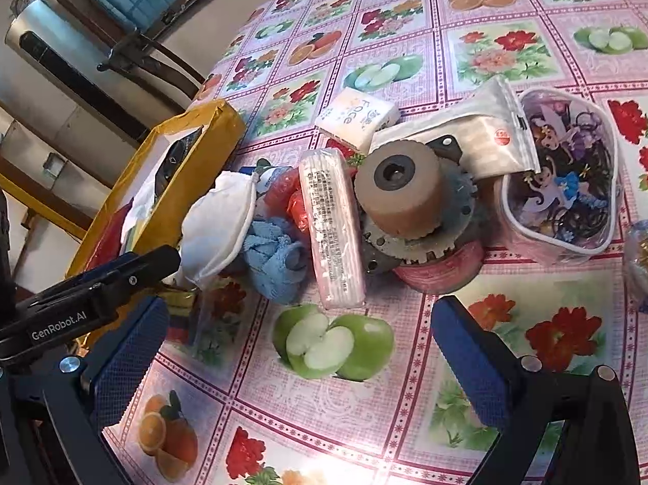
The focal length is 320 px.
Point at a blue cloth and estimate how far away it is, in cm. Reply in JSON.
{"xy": [274, 258], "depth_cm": 19.4}
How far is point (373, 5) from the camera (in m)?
0.385
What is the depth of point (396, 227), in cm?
10.7
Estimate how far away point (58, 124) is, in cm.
164.6
